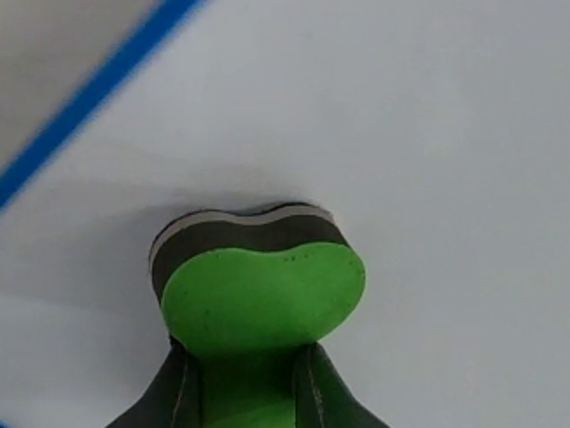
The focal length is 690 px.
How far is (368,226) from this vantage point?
139mm

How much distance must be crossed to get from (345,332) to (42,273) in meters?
0.068

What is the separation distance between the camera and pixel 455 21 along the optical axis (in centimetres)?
12.0

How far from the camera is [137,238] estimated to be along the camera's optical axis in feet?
0.465

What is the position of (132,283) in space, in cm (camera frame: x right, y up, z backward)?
(-3.3, -1.5, -14.7)

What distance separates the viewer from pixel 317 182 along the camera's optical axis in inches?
5.30

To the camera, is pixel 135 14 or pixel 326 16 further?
pixel 135 14

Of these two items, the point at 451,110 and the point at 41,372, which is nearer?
the point at 451,110

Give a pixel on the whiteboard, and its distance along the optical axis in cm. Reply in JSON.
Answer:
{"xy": [537, 112], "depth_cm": 12.8}

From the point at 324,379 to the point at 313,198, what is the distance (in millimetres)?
36

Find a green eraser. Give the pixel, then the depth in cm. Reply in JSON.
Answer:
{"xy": [259, 287], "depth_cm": 12.1}

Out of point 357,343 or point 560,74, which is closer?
point 560,74

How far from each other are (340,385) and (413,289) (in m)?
0.038

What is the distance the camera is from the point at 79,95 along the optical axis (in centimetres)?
12.7

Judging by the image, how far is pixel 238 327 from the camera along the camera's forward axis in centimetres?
12.4

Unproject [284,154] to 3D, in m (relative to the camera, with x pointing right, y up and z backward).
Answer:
(0.000, 0.011, -0.132)

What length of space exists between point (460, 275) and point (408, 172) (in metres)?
0.027

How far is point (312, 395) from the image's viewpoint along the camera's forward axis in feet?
0.368

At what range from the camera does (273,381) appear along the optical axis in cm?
13.3
